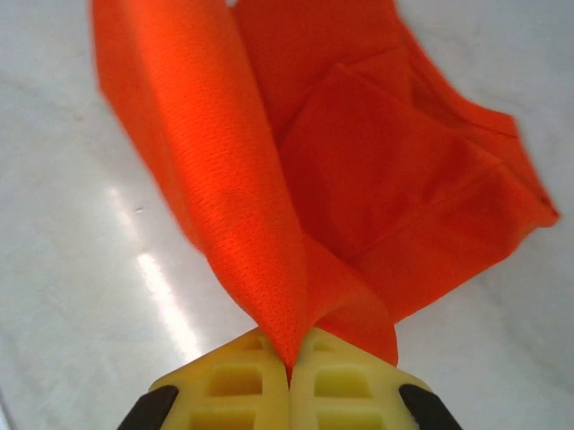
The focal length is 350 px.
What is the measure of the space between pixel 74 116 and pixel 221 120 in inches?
10.13

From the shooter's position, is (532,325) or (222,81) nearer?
(222,81)

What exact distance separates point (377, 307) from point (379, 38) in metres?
0.187

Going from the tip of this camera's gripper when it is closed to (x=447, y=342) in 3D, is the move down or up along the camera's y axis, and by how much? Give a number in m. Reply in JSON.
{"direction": "down", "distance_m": 0.053}

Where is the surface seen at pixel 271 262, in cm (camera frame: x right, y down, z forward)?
(-0.3, 1.0, 7.9)

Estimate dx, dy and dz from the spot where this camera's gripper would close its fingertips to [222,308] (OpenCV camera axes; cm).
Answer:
(-4.6, 3.3, 16.7)

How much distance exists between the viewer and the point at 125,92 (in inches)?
10.48

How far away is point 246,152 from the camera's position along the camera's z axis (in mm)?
81

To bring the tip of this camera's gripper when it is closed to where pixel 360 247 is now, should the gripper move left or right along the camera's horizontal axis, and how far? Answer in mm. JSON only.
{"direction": "right", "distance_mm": 52}

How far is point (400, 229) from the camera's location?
0.794 ft

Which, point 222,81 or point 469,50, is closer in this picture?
point 222,81

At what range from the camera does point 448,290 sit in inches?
9.44

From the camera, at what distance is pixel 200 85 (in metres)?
0.080

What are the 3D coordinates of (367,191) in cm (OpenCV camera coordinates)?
(5.9, -1.7, 24.6)

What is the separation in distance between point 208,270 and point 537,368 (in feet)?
0.778

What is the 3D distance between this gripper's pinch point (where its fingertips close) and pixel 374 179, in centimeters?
17.6

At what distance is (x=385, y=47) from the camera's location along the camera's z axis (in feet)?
0.821

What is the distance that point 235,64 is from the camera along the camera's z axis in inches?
3.31

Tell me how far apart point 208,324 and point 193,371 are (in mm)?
201

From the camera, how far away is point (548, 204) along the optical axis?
237mm

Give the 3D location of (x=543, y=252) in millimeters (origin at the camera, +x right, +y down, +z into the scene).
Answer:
(178, 25, 239)

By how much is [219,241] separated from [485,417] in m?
0.257

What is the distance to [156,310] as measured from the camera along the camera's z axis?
0.265m

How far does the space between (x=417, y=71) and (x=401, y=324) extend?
181mm
